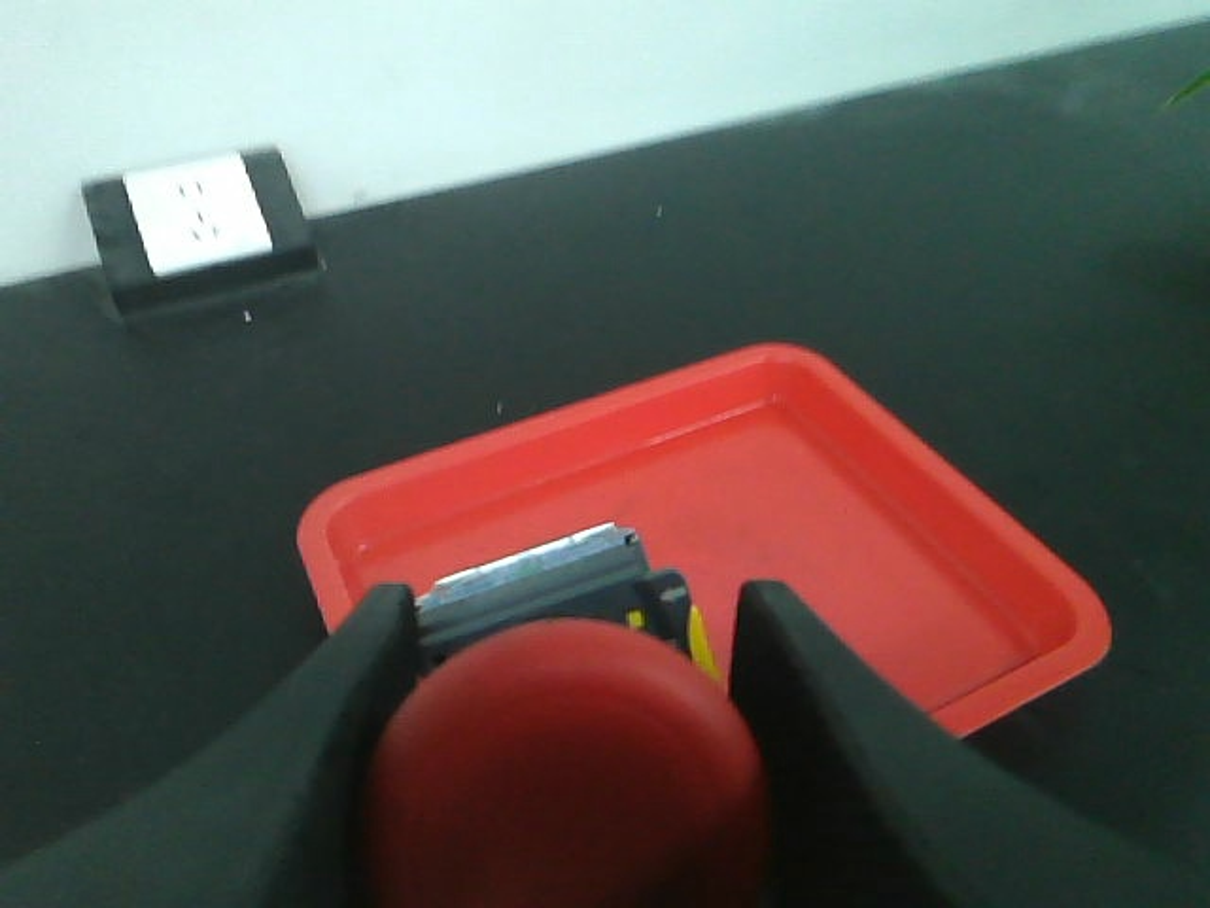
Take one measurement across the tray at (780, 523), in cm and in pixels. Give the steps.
Actual span ≈ 34.6 cm
Opposite edges: (402, 461), (1072, 572)
Span in pixels = sqrt((1072 - 402)^2 + (572 - 461)^2) = 679 px
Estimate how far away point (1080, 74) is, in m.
1.030
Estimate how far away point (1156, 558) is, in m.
0.504
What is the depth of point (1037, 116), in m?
0.946
